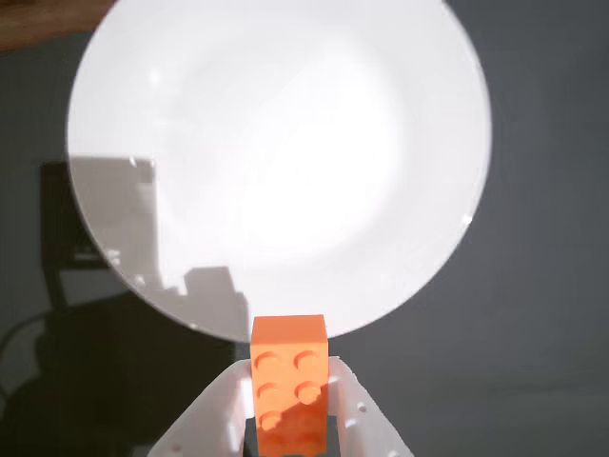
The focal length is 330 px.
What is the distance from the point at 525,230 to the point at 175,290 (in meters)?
0.16

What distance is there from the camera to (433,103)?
147mm

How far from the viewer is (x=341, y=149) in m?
0.15

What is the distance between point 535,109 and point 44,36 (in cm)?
24.5

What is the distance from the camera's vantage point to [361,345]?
15.4cm

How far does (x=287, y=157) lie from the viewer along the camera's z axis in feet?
0.51

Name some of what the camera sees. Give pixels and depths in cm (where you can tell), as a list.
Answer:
- plate [285, 143]: 15.4 cm
- orange lego block [289, 380]

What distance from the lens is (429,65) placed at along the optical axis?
14.6cm

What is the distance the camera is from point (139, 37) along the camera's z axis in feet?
0.48

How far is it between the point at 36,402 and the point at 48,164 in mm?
116

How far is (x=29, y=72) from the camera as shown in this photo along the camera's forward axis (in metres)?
0.17

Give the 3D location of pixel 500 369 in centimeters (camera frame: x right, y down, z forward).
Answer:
(10.2, 5.5, 15.2)

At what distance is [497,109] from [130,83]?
0.556 feet

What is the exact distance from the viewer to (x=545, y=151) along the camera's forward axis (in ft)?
0.51

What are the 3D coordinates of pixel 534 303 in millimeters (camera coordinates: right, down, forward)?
(118, 24, 152)
